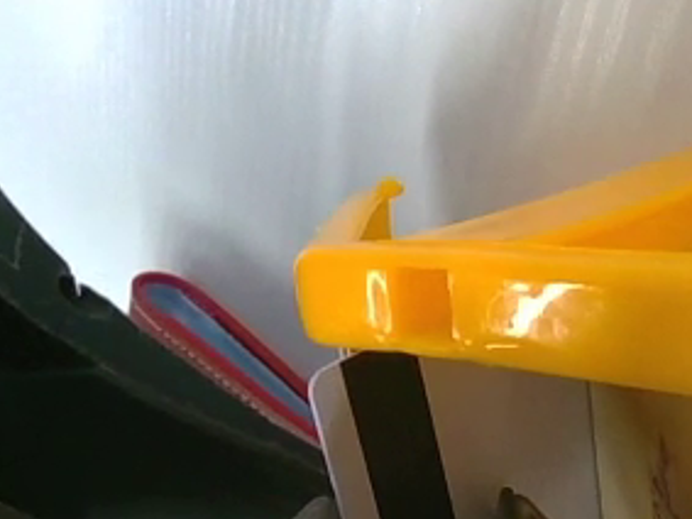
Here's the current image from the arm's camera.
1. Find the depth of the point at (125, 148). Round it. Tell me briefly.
That's 0.25 m.
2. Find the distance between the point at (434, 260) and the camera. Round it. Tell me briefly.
It's roughly 0.09 m from the lens.
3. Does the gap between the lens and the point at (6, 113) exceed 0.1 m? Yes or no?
Yes
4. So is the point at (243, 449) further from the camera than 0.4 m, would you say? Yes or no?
No
